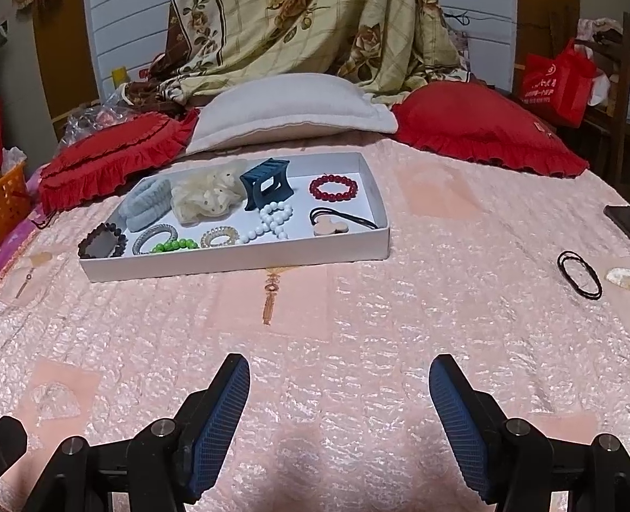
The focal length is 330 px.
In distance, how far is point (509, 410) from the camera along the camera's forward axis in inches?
6.90

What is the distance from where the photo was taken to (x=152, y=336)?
25.6 centimetres

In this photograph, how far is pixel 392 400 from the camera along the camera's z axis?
7.73 inches

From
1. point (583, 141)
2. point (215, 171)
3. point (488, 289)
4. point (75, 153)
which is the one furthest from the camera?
point (583, 141)

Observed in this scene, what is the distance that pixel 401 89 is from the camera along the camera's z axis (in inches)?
41.02

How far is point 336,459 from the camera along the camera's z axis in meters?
0.169

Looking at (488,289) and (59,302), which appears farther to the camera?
(59,302)

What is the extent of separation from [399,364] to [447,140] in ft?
1.455

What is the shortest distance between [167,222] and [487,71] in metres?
1.323

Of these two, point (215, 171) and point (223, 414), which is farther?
point (215, 171)

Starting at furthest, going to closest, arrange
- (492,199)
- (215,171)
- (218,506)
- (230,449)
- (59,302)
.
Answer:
(215,171) > (492,199) > (59,302) > (230,449) > (218,506)

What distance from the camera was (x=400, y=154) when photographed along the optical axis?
0.494m

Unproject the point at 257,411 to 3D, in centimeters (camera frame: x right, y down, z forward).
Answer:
(-3.9, 10.1, 19.9)

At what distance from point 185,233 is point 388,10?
1.005m

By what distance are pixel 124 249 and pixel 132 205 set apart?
0.058m

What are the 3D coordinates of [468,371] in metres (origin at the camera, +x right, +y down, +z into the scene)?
(0.106, 0.080, 0.206)

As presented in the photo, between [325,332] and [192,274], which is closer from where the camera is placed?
[325,332]

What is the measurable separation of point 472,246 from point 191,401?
307mm

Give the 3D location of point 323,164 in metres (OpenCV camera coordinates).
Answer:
(0.011, -0.131, 0.467)

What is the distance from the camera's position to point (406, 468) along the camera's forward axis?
15.8 cm

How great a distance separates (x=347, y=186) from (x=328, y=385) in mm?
290

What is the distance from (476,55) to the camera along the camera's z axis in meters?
1.047

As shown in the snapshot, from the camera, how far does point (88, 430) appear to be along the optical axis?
18.2cm
